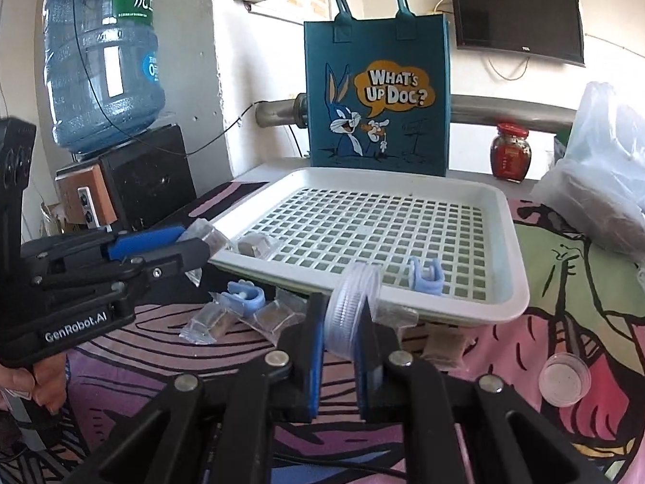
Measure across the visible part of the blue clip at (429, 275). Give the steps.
True span ≈ 2.8 cm
Edge pixels: (408, 274), (444, 277)
Span in the image = √((444 - 408)² + (277 - 274)²) = 36 px
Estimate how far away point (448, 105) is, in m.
0.42
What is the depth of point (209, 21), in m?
0.44
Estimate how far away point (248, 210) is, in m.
0.36
